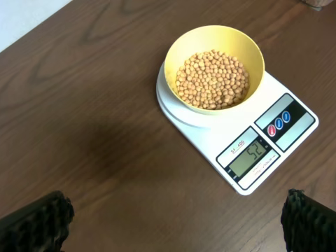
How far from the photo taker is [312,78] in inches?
13.22

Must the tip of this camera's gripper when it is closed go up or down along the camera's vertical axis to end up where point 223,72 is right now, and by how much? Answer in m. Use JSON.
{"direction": "up", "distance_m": 0.107}

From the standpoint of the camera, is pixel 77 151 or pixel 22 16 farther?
pixel 22 16

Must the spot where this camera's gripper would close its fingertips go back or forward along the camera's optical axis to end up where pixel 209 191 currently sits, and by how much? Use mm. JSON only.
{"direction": "forward", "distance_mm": 204}

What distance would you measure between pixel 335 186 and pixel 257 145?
0.364 ft

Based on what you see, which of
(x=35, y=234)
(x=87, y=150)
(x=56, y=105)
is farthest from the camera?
(x=56, y=105)

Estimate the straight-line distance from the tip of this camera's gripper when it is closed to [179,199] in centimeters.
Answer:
21.5

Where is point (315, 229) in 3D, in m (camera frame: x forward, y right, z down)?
(0.076, 0.051, 0.036)

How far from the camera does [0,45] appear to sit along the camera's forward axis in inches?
16.90

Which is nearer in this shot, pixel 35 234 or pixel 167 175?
pixel 35 234

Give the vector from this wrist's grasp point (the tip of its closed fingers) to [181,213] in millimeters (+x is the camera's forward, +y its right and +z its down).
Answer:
(199, 13, 80)

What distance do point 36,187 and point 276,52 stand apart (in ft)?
1.391

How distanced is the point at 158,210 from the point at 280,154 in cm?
17.6

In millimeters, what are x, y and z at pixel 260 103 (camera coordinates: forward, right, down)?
(310, 129, -31)

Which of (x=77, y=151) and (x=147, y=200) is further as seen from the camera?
(x=77, y=151)

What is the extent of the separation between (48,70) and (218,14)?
0.317m

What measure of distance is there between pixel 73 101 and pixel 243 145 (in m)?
0.275

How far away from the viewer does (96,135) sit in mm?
350

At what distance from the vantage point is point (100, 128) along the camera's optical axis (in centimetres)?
35.4

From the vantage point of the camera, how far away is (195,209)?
294mm

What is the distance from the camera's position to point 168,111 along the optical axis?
317mm

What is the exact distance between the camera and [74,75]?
39.6 centimetres

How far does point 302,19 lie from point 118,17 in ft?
1.081

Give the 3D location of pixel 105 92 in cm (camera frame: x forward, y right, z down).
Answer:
(37.6, -10.2, -5.5)

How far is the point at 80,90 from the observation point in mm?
384

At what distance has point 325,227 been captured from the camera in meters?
0.071

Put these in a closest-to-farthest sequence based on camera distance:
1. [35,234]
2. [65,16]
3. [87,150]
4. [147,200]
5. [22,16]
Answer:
[35,234] < [147,200] < [87,150] < [22,16] < [65,16]
